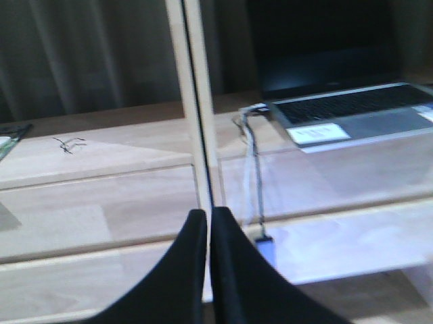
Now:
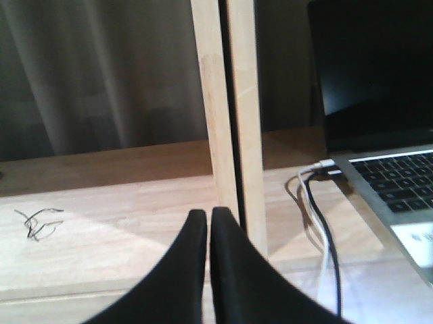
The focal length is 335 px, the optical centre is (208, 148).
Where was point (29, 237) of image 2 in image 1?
[65, 152]
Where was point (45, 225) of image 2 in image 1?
[74, 146]
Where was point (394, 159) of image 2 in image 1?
[301, 101]
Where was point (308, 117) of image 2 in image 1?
[256, 85]
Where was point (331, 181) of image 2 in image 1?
[262, 116]
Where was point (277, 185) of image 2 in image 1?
[228, 120]
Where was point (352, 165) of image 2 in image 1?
[274, 105]
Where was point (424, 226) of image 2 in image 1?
[306, 127]
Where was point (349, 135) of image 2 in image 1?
[275, 88]
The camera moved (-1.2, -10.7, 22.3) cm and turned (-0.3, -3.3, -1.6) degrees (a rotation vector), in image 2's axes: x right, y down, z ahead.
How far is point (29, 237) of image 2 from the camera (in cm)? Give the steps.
Match in image 1: (65, 152)
Lens distortion: small
With the camera's turn undone = (65, 152) rotated by (0.3, 3.3, 1.6) degrees = (87, 147)
Disparity in y = 147 - 237 = -90 px
Pixels from centre = 147 - 148 = -1 px
Depth = (focal length × move down - pixels from centre × move ahead) / disparity = (335 × (-10.7) - (-1) × 22.3) / (-90) = (-3584.5 - (-22.3)) / (-90) = -3562.2 / (-90) = 39.6 cm
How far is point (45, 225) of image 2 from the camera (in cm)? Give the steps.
Match in image 1: (74, 146)
Lens distortion: small
With the camera's turn undone = (74, 146) rotated by (0.3, 3.3, 1.6) degrees = (96, 141)
Disparity in y = 141 - 225 = -84 px
Pixels from centre = 141 - 148 = -7 px
Depth = (focal length × move down - pixels from centre × move ahead) / disparity = (335 × (-10.7) - (-7) × 22.3) / (-84) = (-3584.5 - (-156.1)) / (-84) = -3428.4 / (-84) = 40.8 cm
